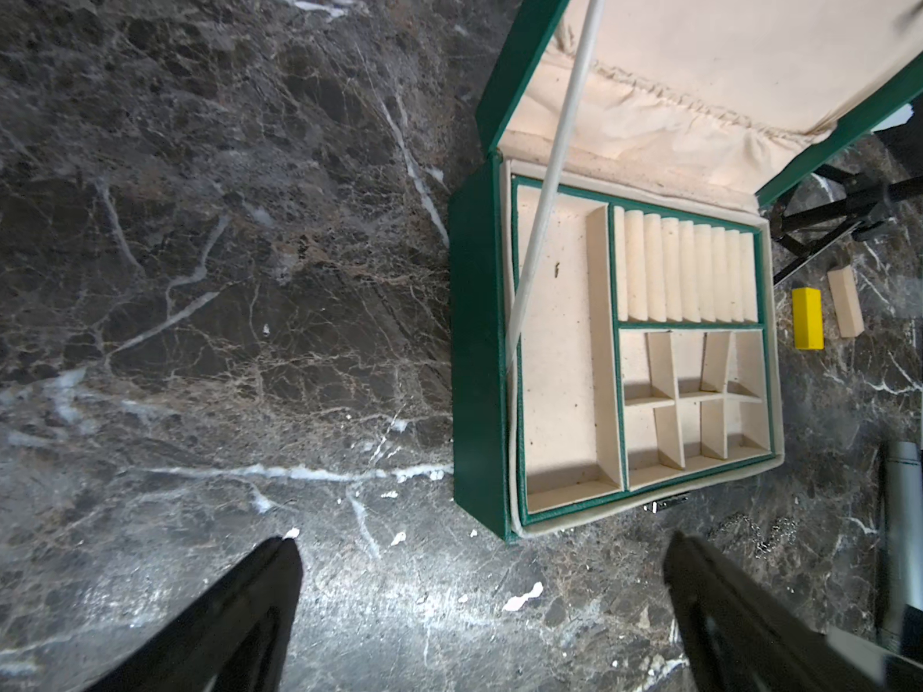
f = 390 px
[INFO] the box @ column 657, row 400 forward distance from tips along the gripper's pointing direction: 130 millimetres
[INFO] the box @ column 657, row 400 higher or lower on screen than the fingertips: higher
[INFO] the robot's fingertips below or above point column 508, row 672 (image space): above
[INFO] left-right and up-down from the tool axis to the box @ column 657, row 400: 105 millimetres right and 52 millimetres down
